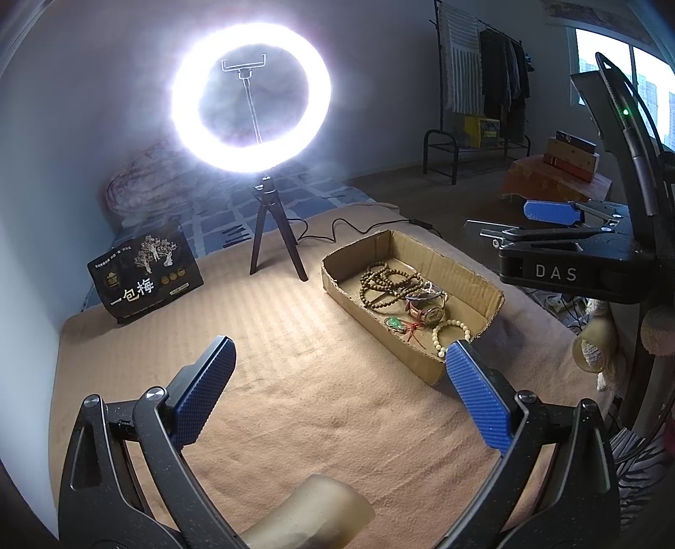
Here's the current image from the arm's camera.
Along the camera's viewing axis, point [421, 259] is 45.4 cm out.
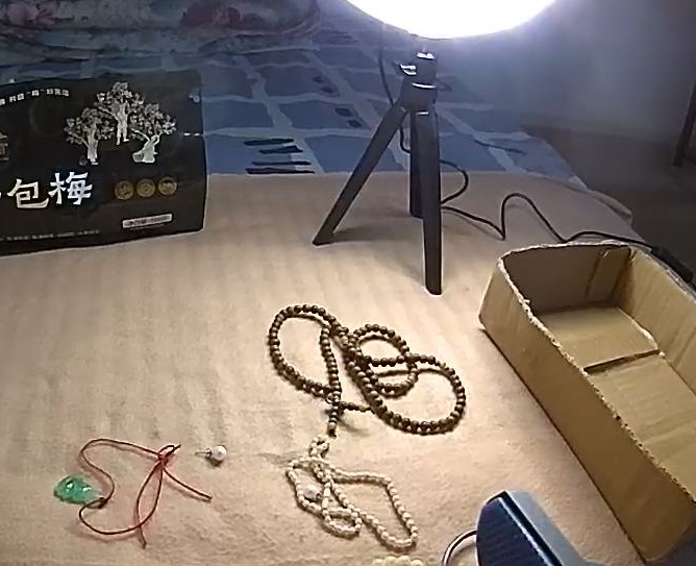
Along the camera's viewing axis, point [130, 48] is 113.1 cm out.
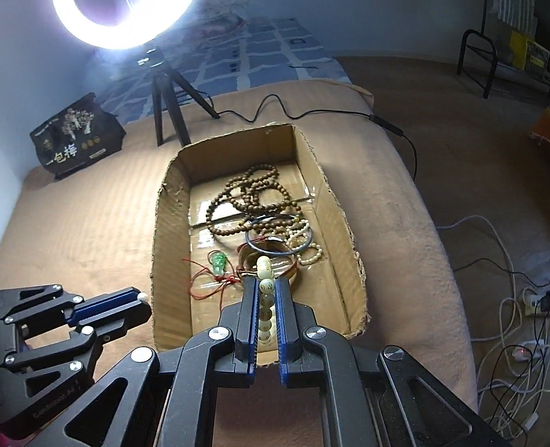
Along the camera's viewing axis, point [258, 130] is 30.7 cm out.
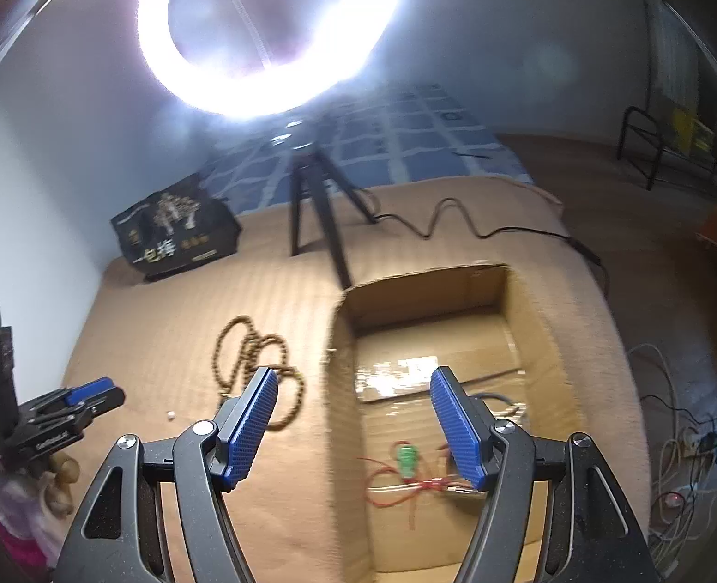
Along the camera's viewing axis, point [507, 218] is 36.7 cm out.
